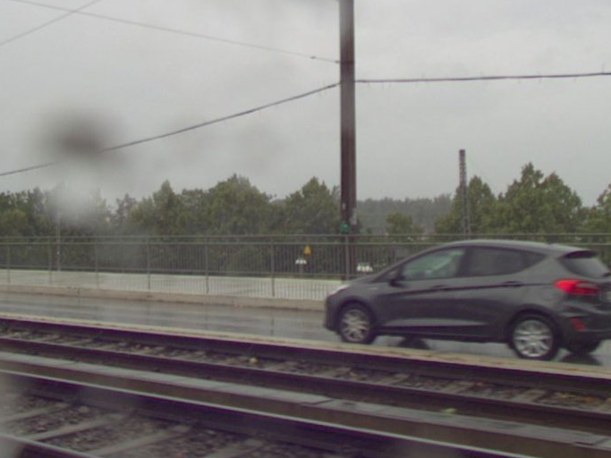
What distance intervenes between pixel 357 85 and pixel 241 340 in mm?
14257

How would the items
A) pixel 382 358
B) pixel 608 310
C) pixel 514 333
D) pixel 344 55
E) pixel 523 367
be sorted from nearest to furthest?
1. pixel 523 367
2. pixel 382 358
3. pixel 608 310
4. pixel 514 333
5. pixel 344 55

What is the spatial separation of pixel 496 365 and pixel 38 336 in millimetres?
6292

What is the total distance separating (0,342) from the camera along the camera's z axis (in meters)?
11.9

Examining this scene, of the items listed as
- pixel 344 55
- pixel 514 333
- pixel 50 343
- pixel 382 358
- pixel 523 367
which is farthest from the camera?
pixel 344 55

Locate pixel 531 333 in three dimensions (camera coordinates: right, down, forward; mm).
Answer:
(2658, 1200, 10903)

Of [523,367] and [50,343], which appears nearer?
[523,367]

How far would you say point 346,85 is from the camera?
24.8m

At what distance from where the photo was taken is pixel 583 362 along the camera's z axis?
34.3 ft

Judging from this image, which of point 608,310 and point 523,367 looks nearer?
point 523,367

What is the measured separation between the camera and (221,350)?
1027cm

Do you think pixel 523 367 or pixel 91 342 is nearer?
pixel 523 367

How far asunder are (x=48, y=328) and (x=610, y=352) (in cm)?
718

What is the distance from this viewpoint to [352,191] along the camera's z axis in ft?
81.5

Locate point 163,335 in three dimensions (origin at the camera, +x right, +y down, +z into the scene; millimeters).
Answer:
(-1954, 1408, 12060)

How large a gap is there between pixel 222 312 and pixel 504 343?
10.5 metres

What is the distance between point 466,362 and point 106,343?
4.72m

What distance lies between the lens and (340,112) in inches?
980

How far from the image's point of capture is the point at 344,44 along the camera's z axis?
24799 millimetres

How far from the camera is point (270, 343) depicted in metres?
11.3

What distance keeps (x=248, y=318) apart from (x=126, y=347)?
9.34 m

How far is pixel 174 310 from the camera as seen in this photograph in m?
21.7

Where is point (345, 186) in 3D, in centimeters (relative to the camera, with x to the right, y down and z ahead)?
(107, -116, 2475)
